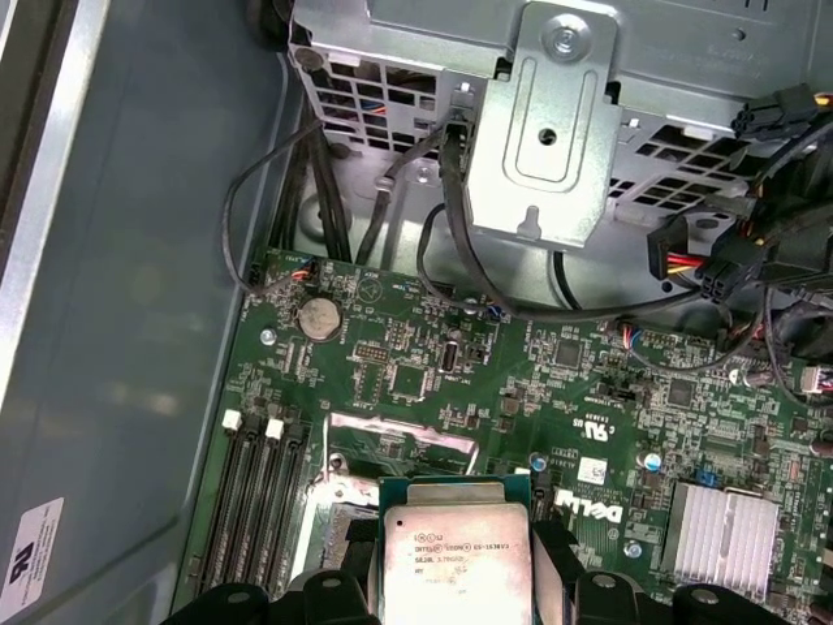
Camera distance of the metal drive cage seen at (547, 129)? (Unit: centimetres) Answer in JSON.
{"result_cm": 17.8}
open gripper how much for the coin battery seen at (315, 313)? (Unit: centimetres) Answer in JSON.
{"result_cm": 2.1}
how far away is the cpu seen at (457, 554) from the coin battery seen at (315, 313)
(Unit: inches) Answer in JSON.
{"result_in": 5.5}
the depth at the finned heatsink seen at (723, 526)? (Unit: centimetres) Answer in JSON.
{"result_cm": 23.8}
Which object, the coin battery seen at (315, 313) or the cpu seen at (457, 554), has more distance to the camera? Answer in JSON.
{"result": "coin battery"}
